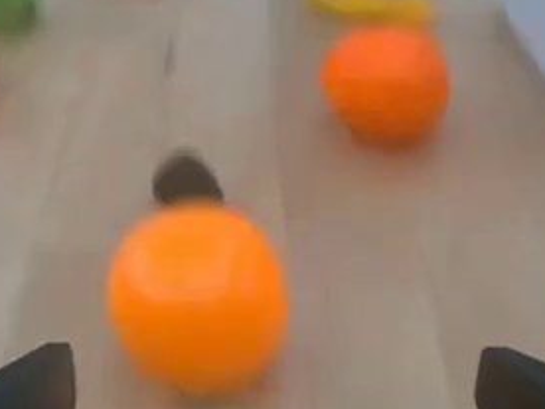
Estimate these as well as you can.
the orange fruit at x=196, y=287 distance from lens: 168 millimetres.
the orange fruit at x=196, y=287 measured width: 49 millimetres.
